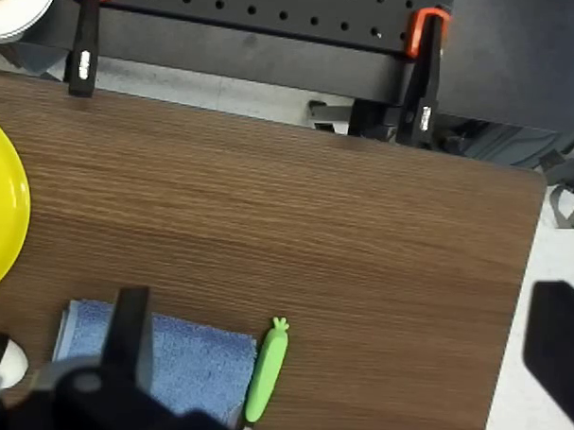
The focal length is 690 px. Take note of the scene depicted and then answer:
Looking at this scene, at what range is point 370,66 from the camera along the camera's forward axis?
0.605 m

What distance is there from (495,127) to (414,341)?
213mm

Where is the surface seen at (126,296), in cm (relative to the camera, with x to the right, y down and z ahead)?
(-3.5, 1.8, 14.6)

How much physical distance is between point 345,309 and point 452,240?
0.390ft

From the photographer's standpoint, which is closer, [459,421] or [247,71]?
[247,71]

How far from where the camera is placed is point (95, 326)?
1.829 ft

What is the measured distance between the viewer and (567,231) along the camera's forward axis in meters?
1.600

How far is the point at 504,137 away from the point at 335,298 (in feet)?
0.742

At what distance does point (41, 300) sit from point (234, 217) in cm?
17.8

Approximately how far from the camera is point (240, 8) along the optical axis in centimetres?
56.1

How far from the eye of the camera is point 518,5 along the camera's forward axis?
629 mm

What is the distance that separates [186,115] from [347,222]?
17.2cm

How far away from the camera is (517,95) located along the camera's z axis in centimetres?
64.1

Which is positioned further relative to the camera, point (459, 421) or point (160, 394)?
point (459, 421)

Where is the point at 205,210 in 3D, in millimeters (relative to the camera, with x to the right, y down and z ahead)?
(-70, -4, 591)

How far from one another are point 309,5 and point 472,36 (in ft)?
0.491

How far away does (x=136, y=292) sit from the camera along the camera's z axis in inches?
5.73

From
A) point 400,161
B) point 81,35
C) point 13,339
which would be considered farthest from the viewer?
point 400,161

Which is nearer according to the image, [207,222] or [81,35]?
[81,35]

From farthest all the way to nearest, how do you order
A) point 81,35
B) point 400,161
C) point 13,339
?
1. point 400,161
2. point 13,339
3. point 81,35

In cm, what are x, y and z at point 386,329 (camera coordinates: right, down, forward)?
(9.1, 10.7, 65.3)

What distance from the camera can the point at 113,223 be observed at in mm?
572

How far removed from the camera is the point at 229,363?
1.908ft
